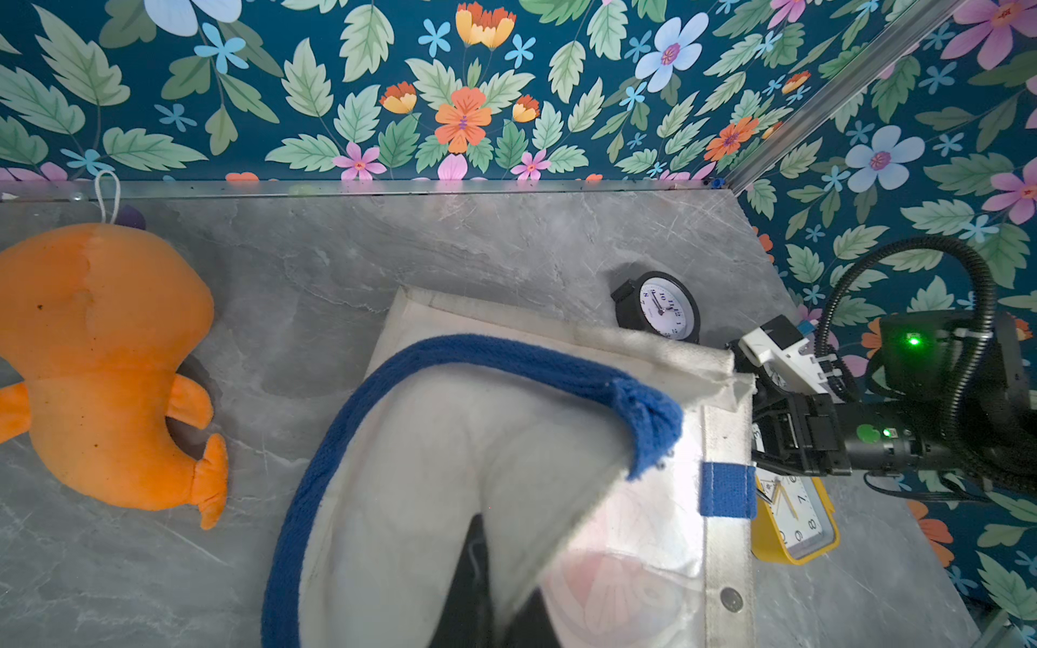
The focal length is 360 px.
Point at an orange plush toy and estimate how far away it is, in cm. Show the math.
Location: (107, 359)
Opposite edges: (114, 224), (114, 505)
Apparent size = 505 − 224 = 281 px
Real size ≈ 19.0 cm
Distance = focal length × real size / apparent size = 360 × 19.0 / 281 = 24.3 cm
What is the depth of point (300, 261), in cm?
39.0
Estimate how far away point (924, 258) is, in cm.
51.8
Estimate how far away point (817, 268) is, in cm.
63.9
